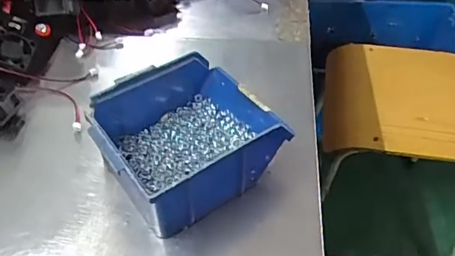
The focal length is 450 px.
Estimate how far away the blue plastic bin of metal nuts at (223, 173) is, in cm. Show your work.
Endpoints: (143, 217), (289, 128)
True size: about 14.7 cm
Apparent size = sqrt((289 - 143)^2 + (217 - 128)^2) = 171 px
Distance from the camera = focal length * true size / apparent size = 450 * 14.7 / 171 = 38.7 cm
